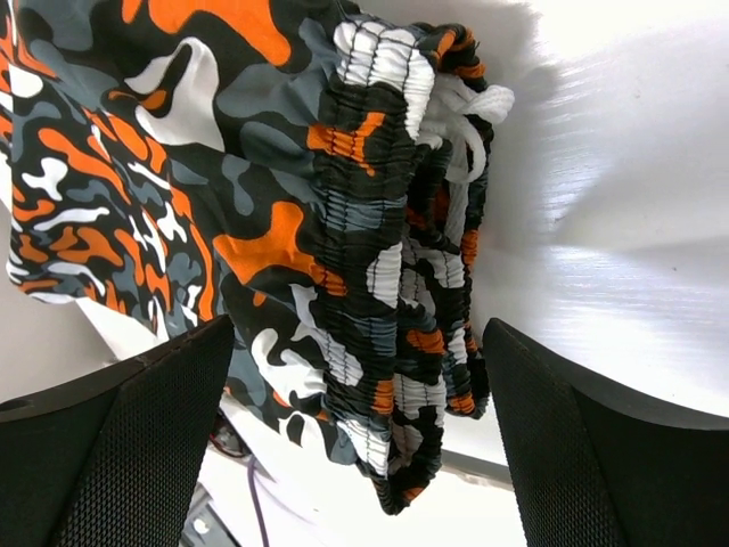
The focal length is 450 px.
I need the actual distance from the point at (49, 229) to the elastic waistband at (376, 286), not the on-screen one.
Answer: About 336 millimeters
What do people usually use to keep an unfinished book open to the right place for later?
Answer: A bookmark
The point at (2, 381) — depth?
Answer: About 646 millimeters
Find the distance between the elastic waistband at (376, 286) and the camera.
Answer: About 129 millimeters
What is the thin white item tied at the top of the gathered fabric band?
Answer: A drawstring
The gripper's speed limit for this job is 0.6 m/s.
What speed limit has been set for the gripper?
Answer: The gripper's speed limit is 0.6 m/s.
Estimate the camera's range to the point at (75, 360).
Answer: About 714 millimeters
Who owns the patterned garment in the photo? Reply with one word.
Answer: Unknown
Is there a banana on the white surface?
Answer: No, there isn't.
